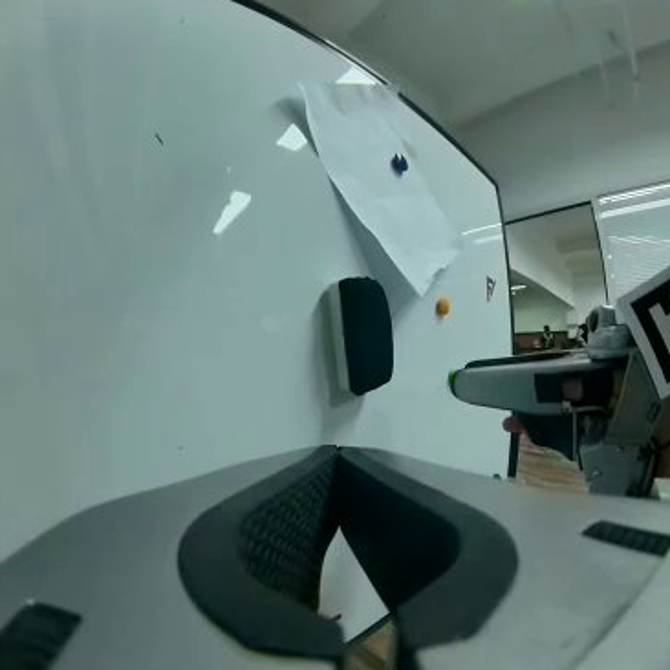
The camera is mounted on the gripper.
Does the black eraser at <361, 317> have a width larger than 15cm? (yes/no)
no
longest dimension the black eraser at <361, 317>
roughly 11.1cm
